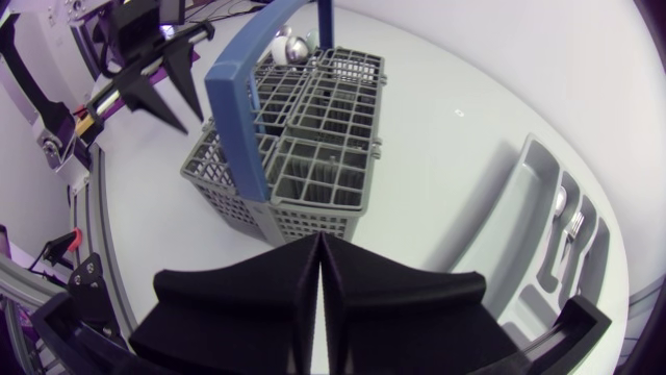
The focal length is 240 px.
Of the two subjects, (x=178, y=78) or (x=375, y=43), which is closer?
(x=178, y=78)

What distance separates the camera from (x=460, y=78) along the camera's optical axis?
462 millimetres

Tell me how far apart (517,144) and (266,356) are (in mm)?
508

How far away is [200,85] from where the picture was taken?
0.45 meters

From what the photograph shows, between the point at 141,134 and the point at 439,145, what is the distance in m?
0.56

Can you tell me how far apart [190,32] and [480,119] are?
19.28 inches

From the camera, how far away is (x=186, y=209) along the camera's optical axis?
0.28 m

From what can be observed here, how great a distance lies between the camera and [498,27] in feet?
1.27

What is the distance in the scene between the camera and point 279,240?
0.726ft

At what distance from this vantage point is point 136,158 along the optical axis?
33.5 cm

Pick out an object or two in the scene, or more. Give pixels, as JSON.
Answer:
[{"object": "fork", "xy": [571, 225]}, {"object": "spoon", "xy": [559, 198]}]

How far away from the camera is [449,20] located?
0.49 metres

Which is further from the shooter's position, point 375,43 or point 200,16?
point 200,16

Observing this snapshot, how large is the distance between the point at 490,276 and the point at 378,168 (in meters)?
0.21

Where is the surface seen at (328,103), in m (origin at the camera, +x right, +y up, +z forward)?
(0.004, 0.064, 0.204)

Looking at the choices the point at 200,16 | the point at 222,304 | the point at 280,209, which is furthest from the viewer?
the point at 200,16

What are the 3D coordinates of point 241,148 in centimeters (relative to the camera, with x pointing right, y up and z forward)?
(-4.6, 1.6, 12.9)

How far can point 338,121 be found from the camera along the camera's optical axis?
7.40 inches
